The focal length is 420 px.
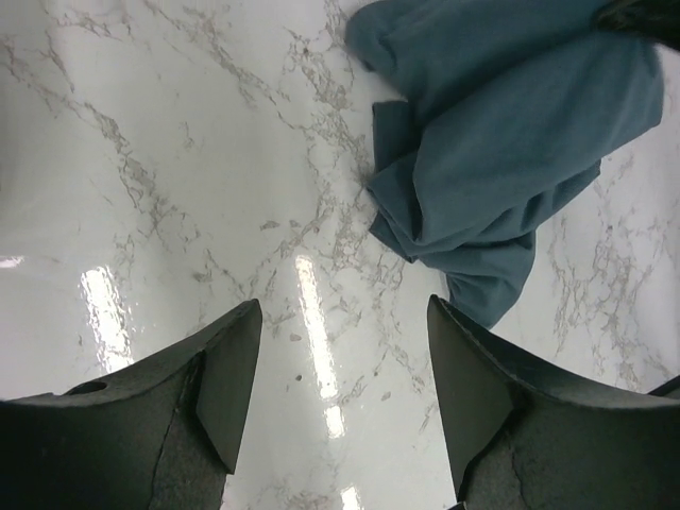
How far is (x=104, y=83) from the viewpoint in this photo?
0.889 ft

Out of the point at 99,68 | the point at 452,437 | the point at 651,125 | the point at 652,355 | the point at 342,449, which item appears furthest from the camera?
the point at 652,355

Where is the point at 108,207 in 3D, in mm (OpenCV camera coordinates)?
(-158, -33, 276)

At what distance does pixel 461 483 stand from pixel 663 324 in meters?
0.591

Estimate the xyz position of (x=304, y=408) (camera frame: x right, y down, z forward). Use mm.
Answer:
(-34, 125, 341)

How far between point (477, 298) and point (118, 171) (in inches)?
11.69

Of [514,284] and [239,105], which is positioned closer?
[239,105]

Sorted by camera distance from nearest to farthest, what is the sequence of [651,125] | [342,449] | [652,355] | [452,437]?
1. [452,437]
2. [651,125]
3. [342,449]
4. [652,355]

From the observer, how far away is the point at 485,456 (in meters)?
0.089

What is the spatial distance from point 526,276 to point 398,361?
0.141 meters

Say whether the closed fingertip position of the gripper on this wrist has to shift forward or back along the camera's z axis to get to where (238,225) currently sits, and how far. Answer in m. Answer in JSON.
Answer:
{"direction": "forward", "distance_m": 0.162}

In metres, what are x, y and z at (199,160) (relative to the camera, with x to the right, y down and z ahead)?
(-0.105, -0.069, 0.298)

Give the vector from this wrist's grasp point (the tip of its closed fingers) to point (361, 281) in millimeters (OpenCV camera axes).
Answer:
(15, 2, 208)

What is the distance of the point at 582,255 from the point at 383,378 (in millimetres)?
281

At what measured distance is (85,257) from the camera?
271 millimetres

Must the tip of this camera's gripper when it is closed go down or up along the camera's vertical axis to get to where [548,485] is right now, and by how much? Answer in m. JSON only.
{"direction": "down", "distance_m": 0.017}

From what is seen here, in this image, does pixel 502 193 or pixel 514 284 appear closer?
pixel 502 193

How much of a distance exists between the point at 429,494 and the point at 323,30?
0.429 m

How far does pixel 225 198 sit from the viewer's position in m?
0.307

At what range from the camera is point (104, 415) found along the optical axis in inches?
2.17

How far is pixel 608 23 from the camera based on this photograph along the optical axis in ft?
0.887

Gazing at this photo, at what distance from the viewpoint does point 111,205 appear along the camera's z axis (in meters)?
0.276

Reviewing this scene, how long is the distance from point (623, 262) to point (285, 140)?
1.438 feet

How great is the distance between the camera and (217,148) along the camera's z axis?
303mm

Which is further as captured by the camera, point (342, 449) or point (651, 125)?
point (342, 449)

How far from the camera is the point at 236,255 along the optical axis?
312mm

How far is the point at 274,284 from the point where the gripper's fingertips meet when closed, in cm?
18.4
